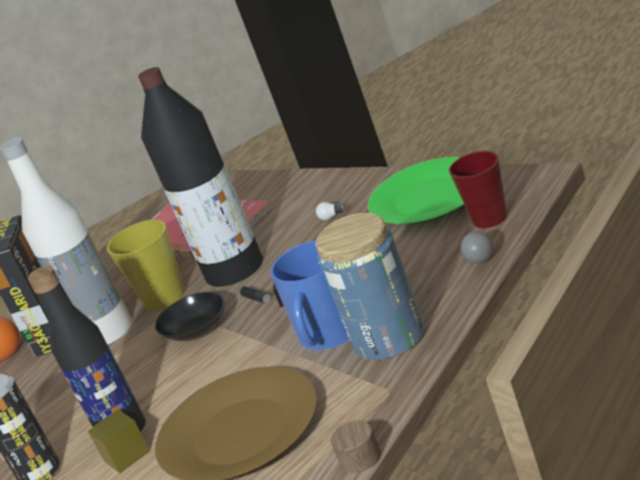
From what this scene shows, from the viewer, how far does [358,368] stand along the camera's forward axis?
1415 mm

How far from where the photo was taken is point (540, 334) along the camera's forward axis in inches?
36.39

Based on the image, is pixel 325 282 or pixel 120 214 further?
pixel 120 214

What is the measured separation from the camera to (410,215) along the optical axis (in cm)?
166.7

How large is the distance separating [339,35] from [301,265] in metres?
2.127

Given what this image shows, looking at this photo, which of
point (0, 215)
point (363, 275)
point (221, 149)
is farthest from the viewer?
point (221, 149)

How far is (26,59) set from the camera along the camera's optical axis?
4034 mm

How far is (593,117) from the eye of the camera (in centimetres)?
375.8

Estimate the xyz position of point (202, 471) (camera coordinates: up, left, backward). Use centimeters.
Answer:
(-25.1, 12.7, -132.5)

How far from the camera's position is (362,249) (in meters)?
1.339

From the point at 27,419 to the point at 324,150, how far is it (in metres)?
2.175

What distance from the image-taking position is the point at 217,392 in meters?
1.443

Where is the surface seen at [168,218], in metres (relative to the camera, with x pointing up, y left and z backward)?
(0.034, 0.236, -1.904)

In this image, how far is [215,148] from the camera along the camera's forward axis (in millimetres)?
1625

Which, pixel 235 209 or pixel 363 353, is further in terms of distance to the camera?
pixel 235 209

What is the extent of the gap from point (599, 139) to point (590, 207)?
384mm

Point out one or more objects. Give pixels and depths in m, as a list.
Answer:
- cup (148, 263): 1.644 m
- block (119, 441): 1.382 m

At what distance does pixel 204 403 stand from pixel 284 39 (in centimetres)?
203.6
